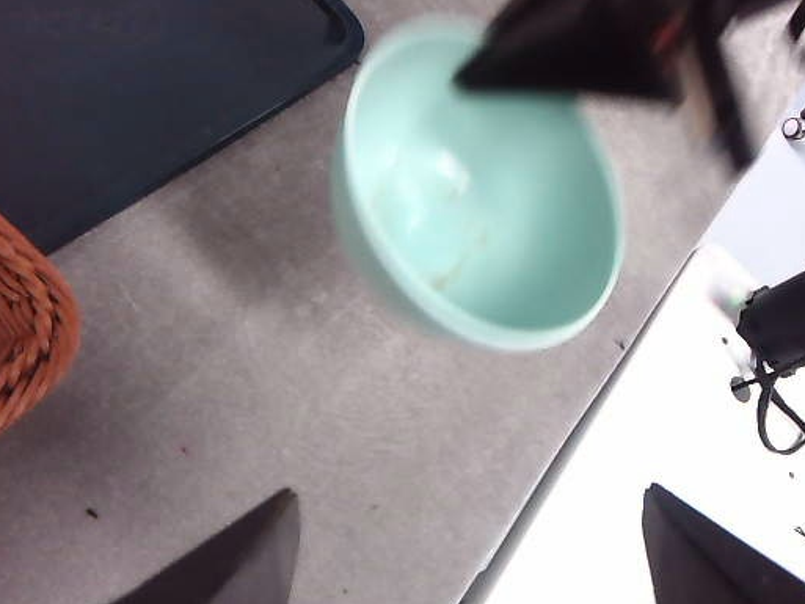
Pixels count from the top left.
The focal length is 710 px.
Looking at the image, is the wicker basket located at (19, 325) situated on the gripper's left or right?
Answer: left
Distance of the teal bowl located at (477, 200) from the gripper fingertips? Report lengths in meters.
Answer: 0.240 meters
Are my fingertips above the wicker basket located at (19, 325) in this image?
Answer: no
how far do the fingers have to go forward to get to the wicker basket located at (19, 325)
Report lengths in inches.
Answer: 5.4 inches
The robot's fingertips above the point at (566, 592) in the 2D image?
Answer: yes
